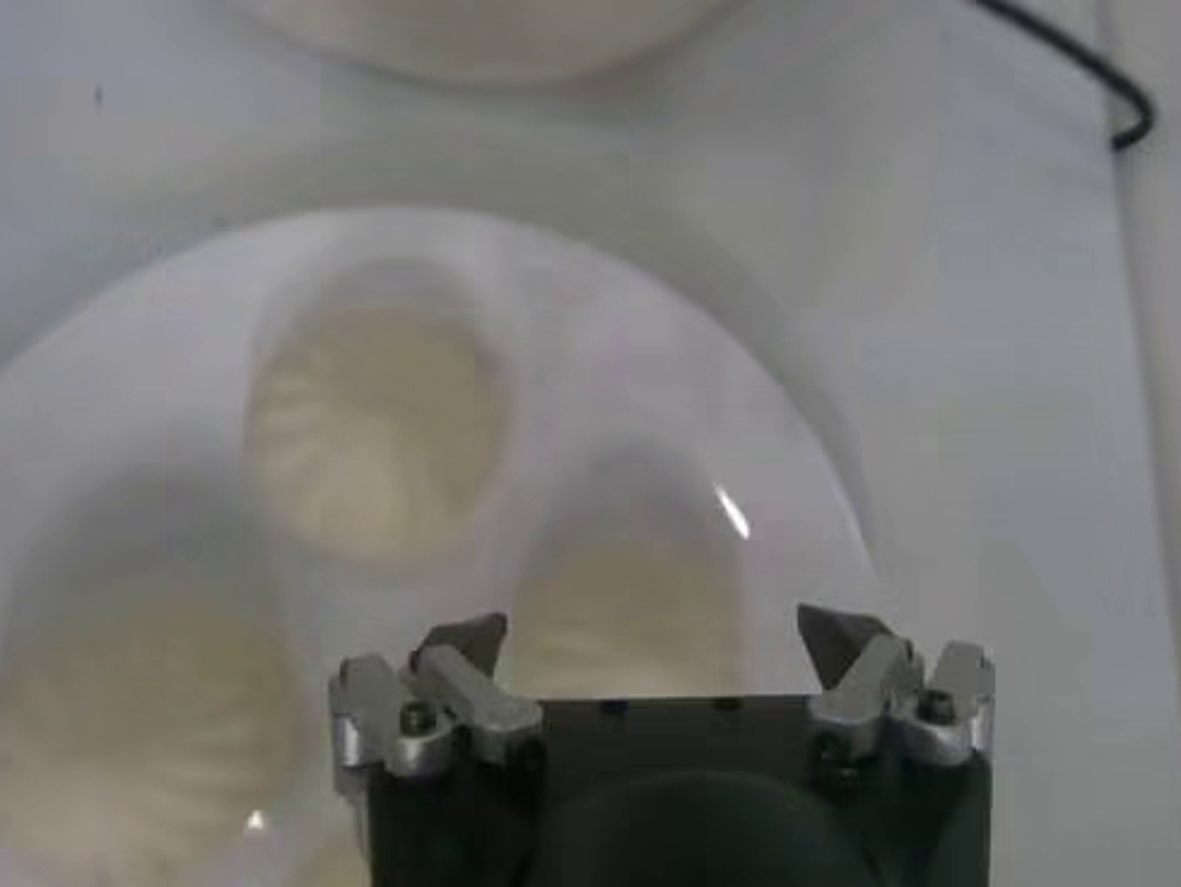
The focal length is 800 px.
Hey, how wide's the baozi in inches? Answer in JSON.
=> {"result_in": 3.3}
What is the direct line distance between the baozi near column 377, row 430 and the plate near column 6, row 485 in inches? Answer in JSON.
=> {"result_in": 4.2}
